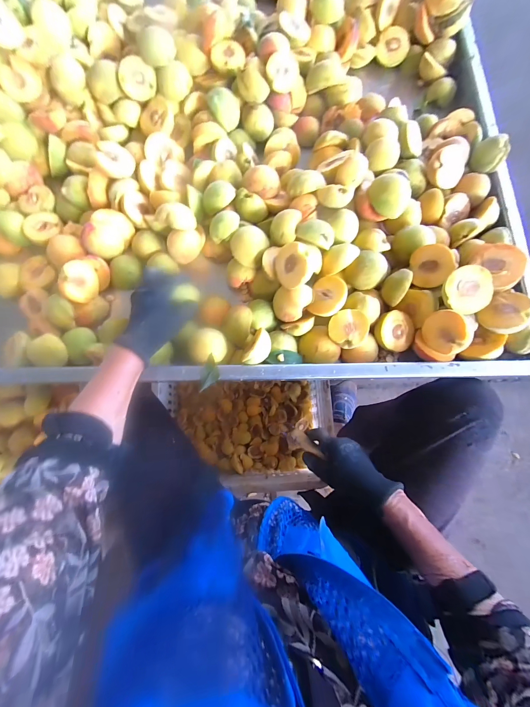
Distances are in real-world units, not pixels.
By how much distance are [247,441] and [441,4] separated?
0.962m

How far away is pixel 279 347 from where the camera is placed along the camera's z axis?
0.438 metres

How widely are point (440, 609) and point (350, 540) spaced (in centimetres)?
11.1

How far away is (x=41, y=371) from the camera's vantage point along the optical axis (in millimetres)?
811

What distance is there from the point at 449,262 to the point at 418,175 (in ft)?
0.645

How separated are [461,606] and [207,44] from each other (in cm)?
91.1

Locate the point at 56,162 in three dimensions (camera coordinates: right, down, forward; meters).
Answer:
(-0.384, -0.352, 0.519)

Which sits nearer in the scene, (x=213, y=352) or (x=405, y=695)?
(x=405, y=695)

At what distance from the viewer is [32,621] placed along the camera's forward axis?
0.177 m

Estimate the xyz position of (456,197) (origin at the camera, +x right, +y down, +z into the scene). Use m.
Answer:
(0.330, -0.269, 0.485)

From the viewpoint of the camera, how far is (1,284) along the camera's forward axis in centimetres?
47.3

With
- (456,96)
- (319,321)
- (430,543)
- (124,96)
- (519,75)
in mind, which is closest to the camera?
(430,543)

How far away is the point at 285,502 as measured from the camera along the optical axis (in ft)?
1.343

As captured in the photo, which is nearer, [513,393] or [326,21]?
[326,21]

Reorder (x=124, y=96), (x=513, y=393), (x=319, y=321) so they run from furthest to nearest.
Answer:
(x=513, y=393) → (x=124, y=96) → (x=319, y=321)

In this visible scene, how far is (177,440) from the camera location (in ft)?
1.654

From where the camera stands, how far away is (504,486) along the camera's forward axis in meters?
0.802

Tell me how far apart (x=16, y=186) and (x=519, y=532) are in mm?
1445

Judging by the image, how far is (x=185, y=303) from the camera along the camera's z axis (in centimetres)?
42.9

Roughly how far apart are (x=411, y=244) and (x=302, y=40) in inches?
18.65

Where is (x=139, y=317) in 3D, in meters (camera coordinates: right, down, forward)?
(-0.177, -0.050, 0.397)

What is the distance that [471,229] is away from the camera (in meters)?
0.457
